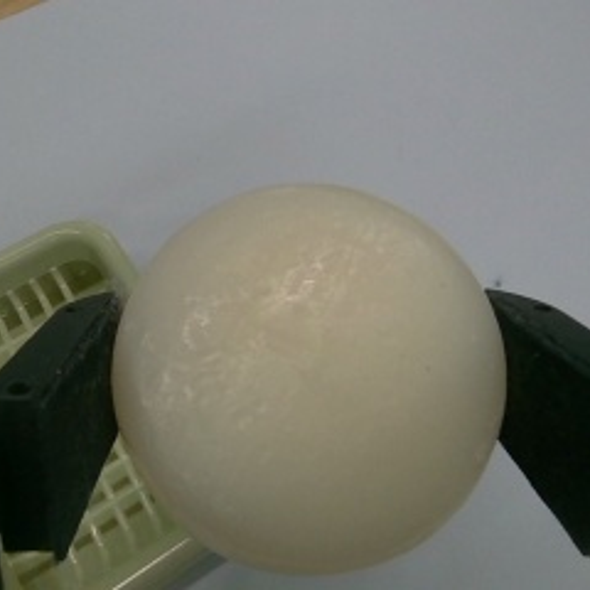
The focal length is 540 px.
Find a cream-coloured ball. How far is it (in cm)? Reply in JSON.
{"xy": [308, 372], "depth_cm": 7.5}
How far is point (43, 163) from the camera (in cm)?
24.7
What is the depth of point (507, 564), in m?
0.168
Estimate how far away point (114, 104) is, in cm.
26.2
